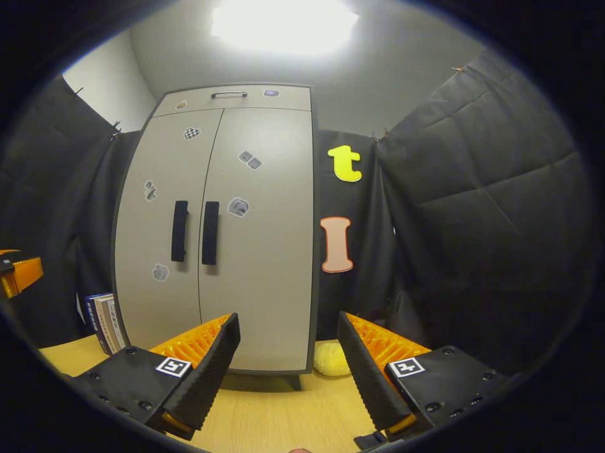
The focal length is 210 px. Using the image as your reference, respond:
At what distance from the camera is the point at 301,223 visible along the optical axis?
0.447 meters

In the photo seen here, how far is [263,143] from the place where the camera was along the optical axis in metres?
0.468

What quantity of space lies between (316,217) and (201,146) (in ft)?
1.184

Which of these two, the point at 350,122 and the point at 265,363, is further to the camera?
the point at 350,122

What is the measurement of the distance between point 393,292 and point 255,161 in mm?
880

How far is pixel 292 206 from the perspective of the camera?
451mm

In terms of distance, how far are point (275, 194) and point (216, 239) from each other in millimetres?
174

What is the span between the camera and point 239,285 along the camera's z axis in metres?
0.406

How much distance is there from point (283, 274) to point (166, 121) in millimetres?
610

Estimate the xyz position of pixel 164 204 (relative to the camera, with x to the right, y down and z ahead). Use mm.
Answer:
(-329, -62, 402)

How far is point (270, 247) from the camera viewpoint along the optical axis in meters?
0.429

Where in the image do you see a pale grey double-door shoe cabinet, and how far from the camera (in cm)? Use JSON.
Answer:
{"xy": [220, 240], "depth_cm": 41.4}

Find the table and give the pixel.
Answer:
(276, 409)

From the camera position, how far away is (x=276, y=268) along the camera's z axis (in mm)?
424

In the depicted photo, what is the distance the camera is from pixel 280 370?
15.19 inches

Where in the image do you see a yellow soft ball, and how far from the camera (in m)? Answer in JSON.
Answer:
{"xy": [331, 358], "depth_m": 0.622}

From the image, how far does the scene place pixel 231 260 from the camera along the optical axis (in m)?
0.412

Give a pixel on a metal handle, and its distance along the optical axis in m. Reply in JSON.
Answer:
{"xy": [229, 94], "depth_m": 0.483}

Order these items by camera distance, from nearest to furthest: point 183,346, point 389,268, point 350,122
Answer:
point 183,346
point 389,268
point 350,122

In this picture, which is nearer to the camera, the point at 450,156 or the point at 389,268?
the point at 450,156

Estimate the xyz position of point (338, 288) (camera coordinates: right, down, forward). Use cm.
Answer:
(21.8, 42.0, 114.9)
